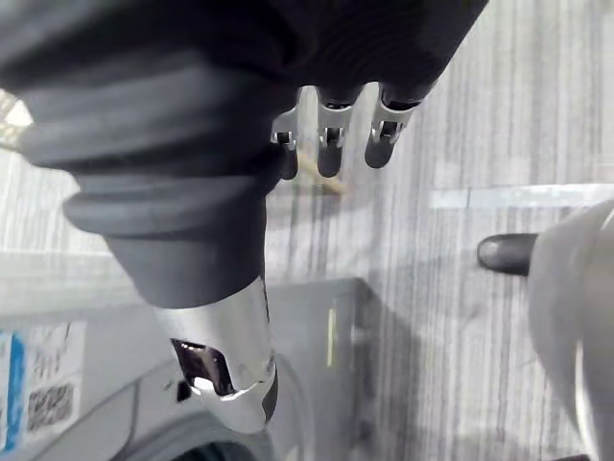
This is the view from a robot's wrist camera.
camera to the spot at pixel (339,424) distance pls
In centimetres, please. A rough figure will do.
53 centimetres.
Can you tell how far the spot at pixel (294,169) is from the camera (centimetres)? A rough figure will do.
16 centimetres.
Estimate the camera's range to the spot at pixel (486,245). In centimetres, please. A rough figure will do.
49 centimetres.
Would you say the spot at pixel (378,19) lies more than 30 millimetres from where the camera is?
Yes.
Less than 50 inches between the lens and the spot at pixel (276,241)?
Yes.
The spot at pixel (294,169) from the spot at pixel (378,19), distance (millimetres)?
113 millimetres.
